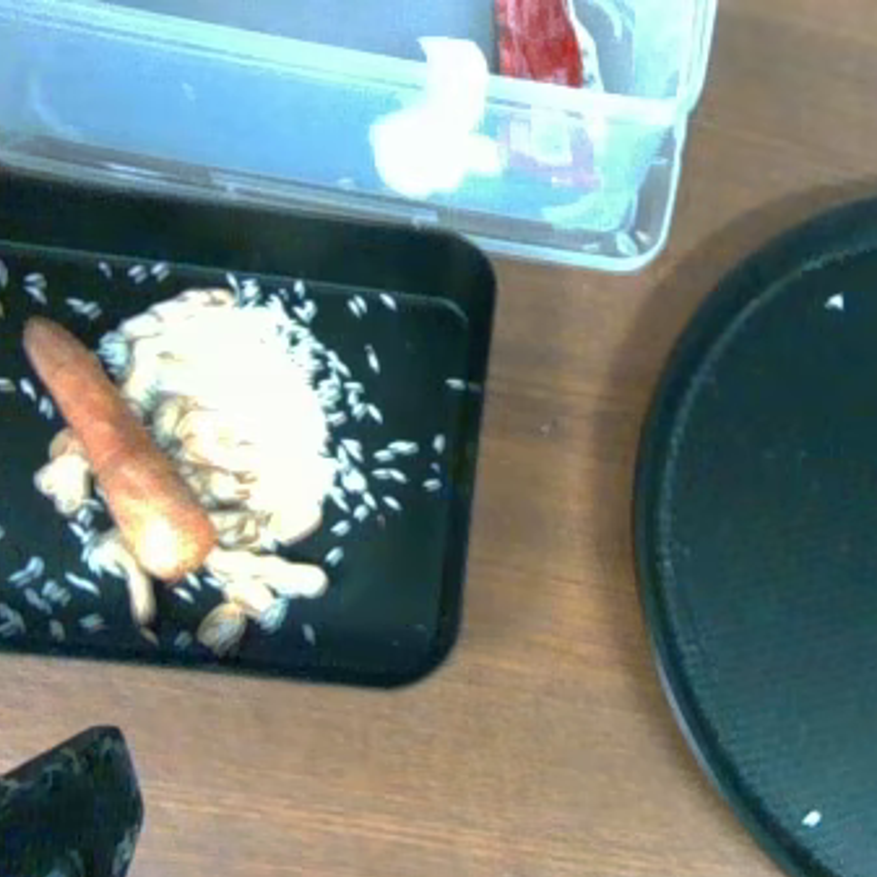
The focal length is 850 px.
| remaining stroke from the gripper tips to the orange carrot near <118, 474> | 8.0 inches |
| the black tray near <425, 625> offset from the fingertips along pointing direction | 8.1 inches |
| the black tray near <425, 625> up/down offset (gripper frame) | 5.2 inches down |
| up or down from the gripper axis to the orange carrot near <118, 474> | down |
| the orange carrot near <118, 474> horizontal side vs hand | left |
